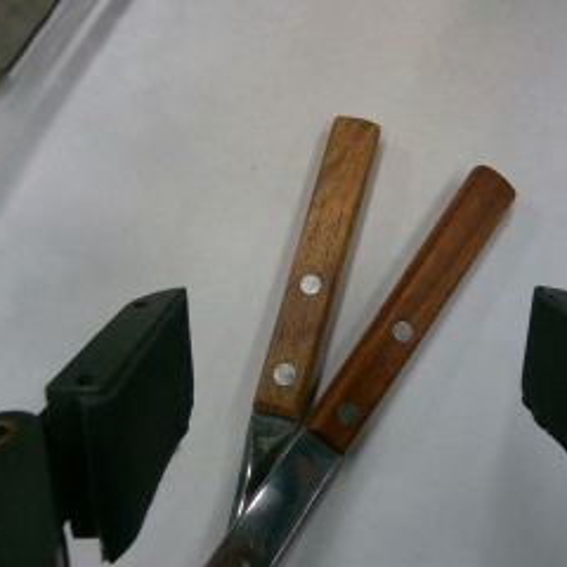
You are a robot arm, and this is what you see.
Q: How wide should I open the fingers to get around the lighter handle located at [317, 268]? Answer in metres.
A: ~0.014 metres
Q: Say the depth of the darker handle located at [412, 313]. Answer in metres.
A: ~0.145 metres
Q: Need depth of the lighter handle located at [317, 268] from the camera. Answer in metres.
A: ~0.149 metres
